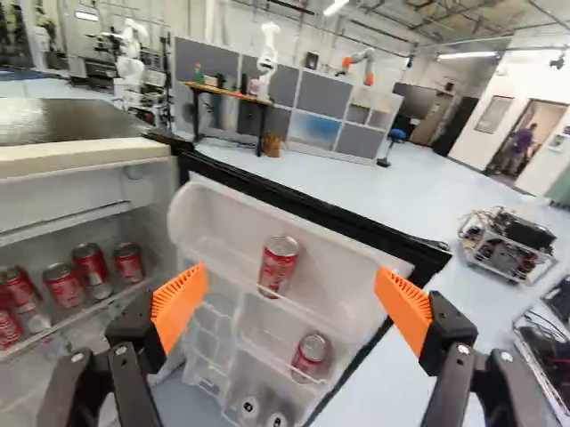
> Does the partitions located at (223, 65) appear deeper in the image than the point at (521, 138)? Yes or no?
no
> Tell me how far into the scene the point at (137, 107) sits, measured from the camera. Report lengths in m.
2.249 m
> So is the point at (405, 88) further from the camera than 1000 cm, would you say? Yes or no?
no
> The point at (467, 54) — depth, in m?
6.212 m
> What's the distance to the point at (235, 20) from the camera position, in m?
5.363 m
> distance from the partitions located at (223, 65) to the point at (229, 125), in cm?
78.8 cm
